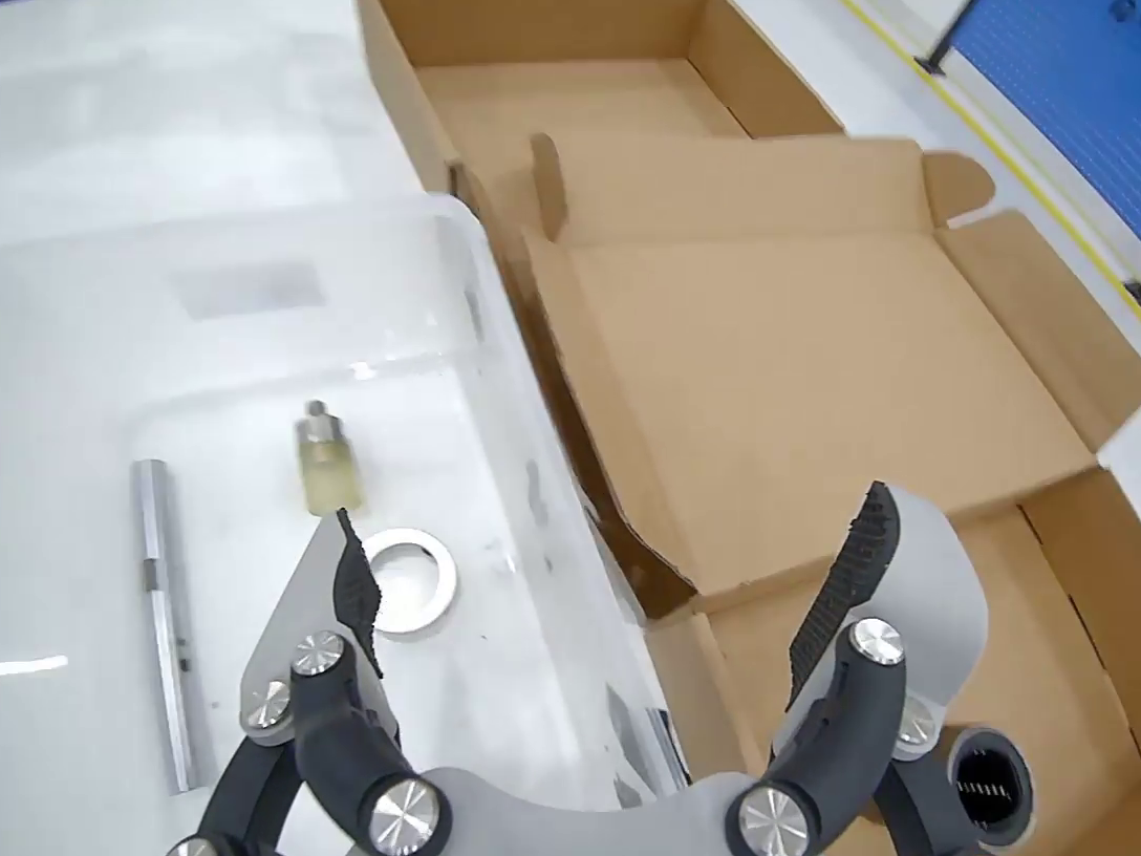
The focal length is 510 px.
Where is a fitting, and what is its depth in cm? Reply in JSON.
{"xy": [326, 465], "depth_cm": 24.9}
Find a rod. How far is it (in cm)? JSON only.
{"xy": [160, 621], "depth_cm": 22.0}
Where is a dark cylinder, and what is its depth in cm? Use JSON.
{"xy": [990, 786], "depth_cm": 21.7}
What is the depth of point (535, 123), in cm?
40.4
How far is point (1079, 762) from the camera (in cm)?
30.1
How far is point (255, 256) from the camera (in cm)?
21.1
